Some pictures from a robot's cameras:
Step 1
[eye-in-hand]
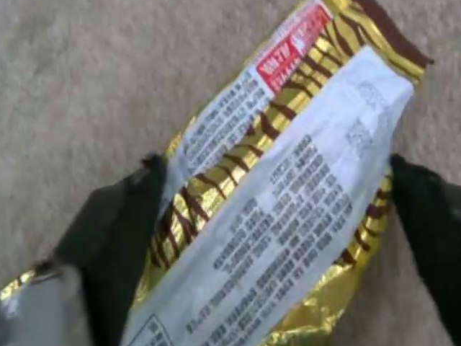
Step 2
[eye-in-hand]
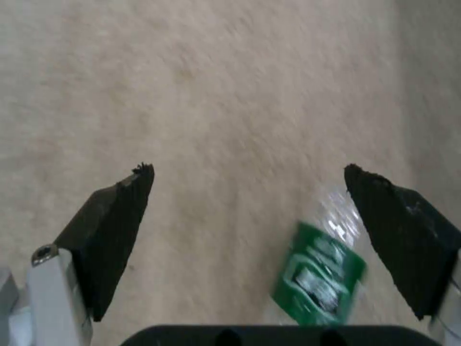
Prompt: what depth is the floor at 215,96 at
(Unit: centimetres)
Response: The depth is 24.2 cm.

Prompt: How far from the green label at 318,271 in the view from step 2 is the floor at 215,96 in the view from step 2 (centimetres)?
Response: Looks like 15.8 cm.

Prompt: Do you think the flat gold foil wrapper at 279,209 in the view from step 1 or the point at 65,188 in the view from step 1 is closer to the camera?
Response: It looks like the flat gold foil wrapper at 279,209 in the view from step 1 is nearer.

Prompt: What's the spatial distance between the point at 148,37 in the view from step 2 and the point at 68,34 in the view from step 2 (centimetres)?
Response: About 7.9 cm.

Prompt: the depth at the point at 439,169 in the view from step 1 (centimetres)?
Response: Roughly 11.2 cm.

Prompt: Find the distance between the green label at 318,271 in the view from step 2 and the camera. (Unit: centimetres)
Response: It's roughly 15.3 cm from the lens.

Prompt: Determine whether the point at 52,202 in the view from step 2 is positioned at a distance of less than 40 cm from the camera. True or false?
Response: true

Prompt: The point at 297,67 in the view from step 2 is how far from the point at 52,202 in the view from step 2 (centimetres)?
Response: I get 26.2 cm.

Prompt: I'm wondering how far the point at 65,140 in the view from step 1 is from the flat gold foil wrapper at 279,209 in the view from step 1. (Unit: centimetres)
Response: I get 8.2 cm.

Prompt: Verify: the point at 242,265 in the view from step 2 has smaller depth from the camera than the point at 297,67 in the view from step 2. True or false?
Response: true

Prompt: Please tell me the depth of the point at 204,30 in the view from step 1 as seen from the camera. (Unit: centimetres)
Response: About 12.6 cm.

